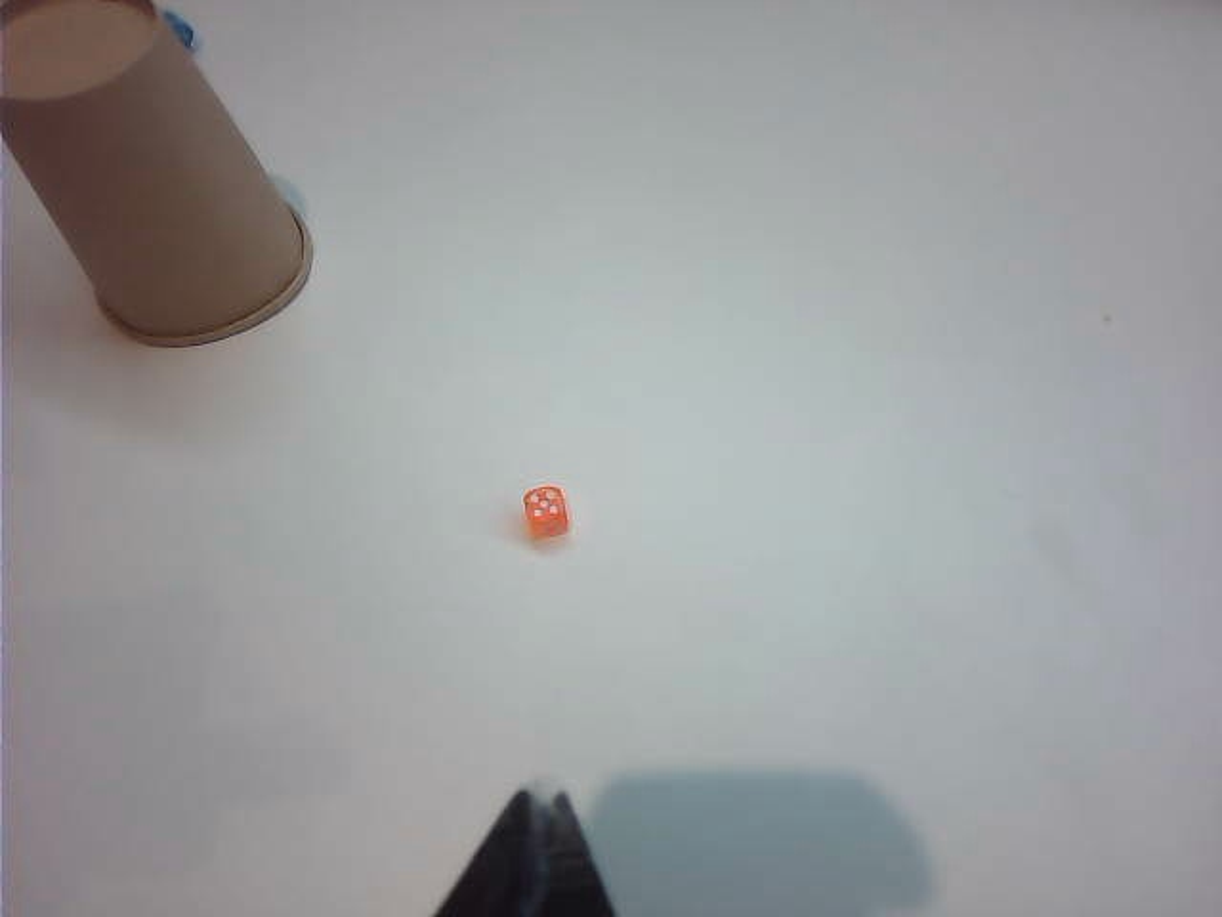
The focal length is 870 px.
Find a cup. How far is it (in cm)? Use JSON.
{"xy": [163, 191], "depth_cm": 25.9}
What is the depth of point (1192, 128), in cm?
35.1
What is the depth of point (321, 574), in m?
0.263
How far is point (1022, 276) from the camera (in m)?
0.316
